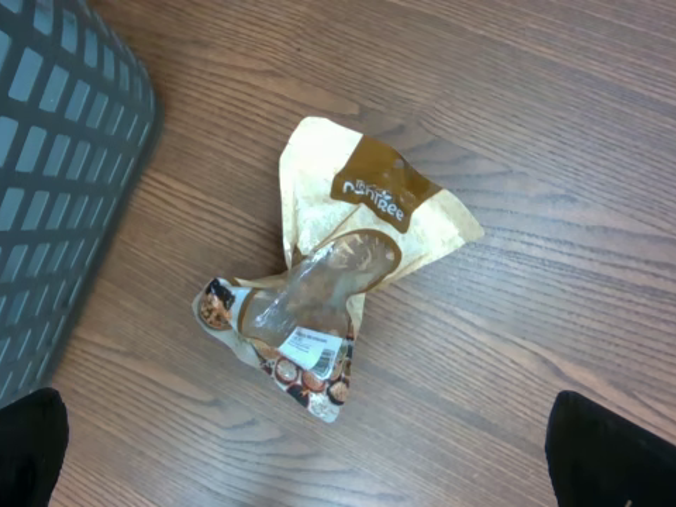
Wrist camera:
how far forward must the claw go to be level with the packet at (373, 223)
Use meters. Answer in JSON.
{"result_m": 0.232}
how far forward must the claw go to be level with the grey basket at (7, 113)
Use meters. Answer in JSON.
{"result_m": 0.173}
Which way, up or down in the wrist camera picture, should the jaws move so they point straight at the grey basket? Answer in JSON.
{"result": "up"}
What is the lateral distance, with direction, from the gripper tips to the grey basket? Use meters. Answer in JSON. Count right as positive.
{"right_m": -0.153}
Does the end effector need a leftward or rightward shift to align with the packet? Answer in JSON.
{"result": "right"}
